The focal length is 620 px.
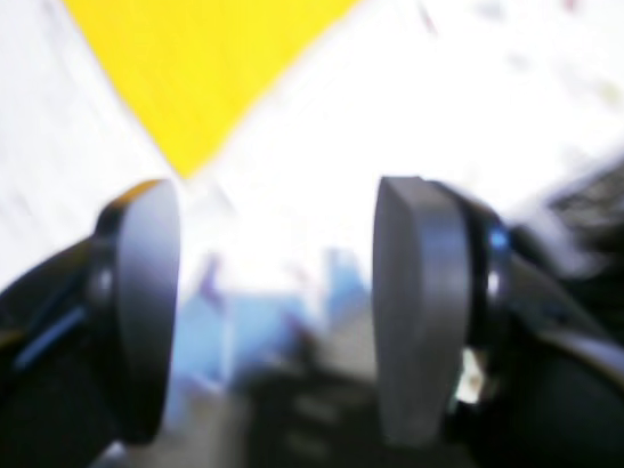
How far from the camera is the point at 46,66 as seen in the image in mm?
265

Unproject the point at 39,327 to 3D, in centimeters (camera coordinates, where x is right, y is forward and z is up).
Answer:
(-3.6, 7.9, -1.2)

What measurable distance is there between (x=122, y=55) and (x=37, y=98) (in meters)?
0.043

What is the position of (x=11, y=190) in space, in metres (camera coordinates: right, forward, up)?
(-0.128, 0.261, 0.018)

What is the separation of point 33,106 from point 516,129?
0.641ft

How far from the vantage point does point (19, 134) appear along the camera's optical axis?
26.3cm

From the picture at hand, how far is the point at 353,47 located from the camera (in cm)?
23.8

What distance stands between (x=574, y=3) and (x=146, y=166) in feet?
0.553

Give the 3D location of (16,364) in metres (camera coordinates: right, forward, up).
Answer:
(-0.036, 0.074, -0.016)

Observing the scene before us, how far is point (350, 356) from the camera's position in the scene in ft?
0.742

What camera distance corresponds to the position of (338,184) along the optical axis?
0.233 m

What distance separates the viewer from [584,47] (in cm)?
22.0

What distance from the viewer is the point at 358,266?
0.746 feet

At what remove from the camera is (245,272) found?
237mm

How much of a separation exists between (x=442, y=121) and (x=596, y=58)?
0.055 m

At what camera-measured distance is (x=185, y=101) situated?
0.250m

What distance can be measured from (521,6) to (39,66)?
19.5 centimetres
